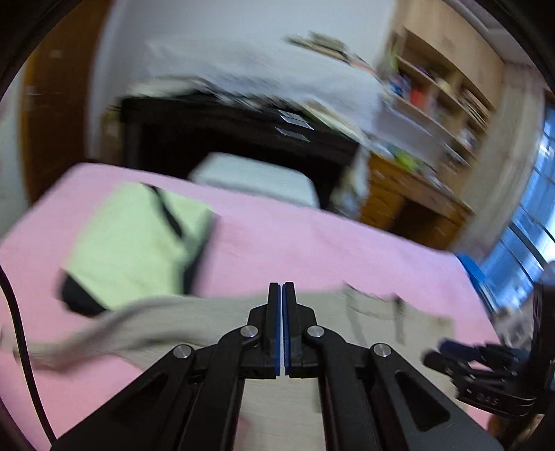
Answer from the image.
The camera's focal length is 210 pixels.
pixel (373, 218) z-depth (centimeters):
139.0
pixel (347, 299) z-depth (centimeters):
41.5
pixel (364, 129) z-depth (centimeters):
114.6
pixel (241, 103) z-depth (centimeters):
105.9
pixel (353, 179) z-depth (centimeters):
116.8
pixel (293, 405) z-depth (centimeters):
23.4
